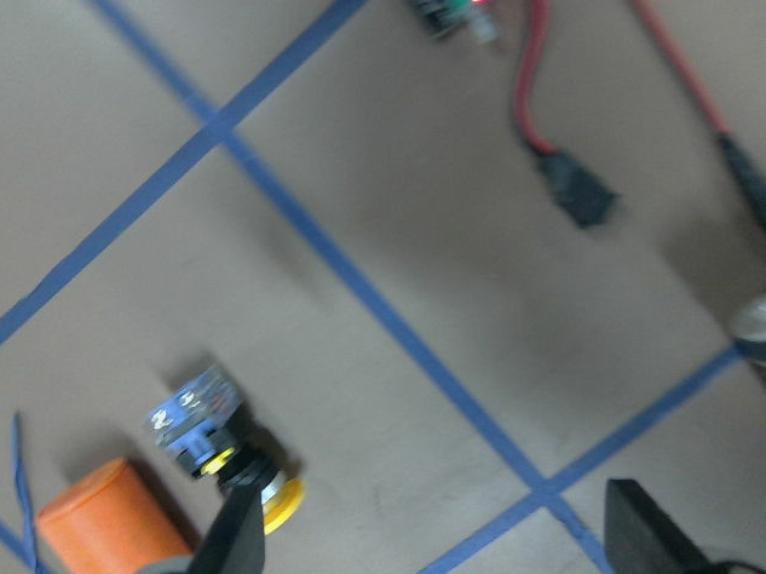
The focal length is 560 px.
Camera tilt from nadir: 9°
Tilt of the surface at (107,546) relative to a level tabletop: 19°
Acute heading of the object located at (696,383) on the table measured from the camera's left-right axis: 41°
